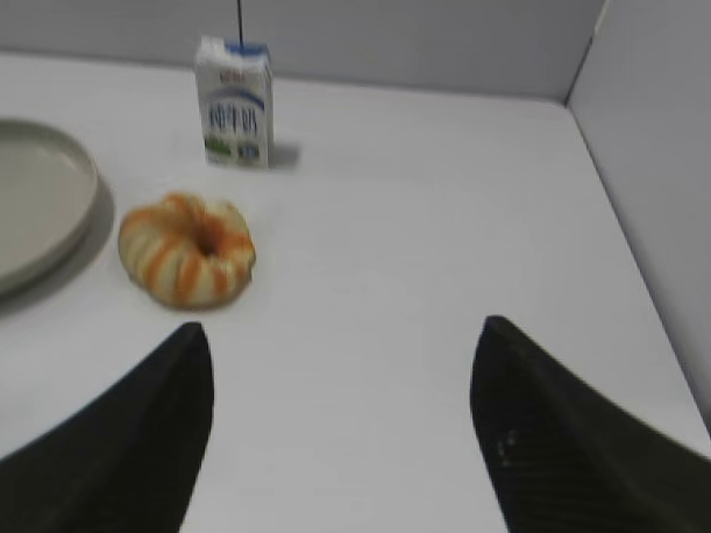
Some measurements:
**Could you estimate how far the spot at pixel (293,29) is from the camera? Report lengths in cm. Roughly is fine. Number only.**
69

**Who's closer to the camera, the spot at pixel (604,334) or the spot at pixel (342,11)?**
spot at pixel (604,334)

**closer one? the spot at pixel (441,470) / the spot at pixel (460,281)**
spot at pixel (441,470)

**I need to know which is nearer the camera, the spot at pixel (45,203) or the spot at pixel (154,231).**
spot at pixel (154,231)

